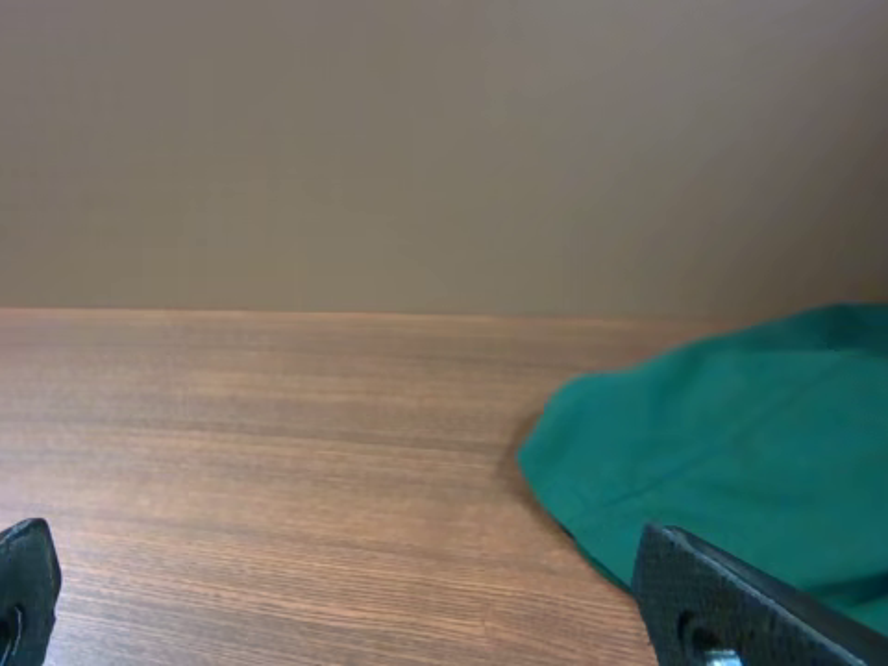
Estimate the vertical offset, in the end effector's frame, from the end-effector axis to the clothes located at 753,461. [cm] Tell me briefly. Move 13 cm down.
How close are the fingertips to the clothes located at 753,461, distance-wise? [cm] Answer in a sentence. From the end effector fingertips to the clothes located at 753,461 it is 32 cm.
